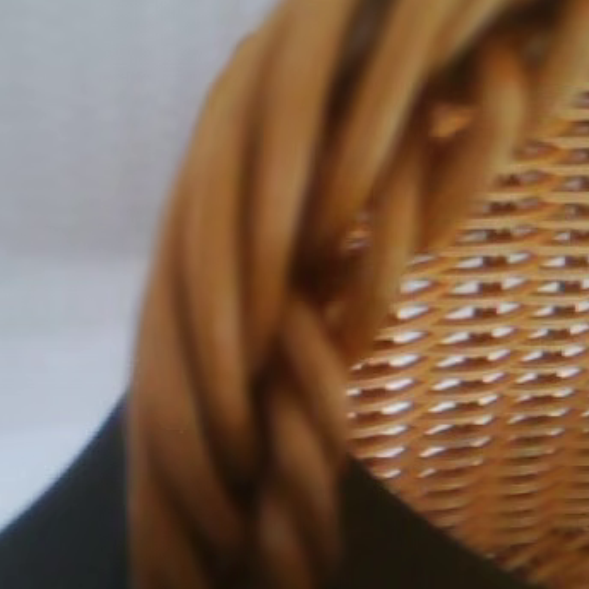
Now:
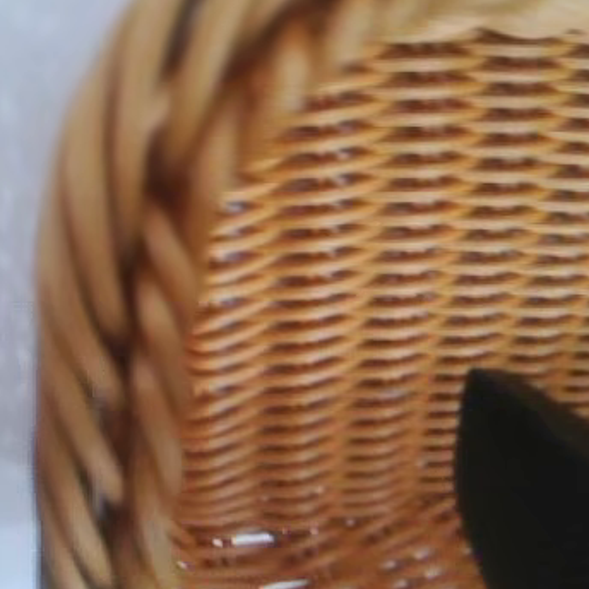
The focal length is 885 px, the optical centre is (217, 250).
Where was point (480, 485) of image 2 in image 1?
on the gripper
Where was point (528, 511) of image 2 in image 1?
on the gripper
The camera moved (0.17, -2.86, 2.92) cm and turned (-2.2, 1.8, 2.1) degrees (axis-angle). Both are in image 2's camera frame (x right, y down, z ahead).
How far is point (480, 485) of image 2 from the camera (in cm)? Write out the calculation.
Match in image 1: it moves with the camera, so can't triangulate
Depth by eye ≈ 11.6 cm
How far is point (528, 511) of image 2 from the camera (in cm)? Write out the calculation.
Match in image 1: it moves with the camera, so can't triangulate
Depth by eye ≈ 10.2 cm
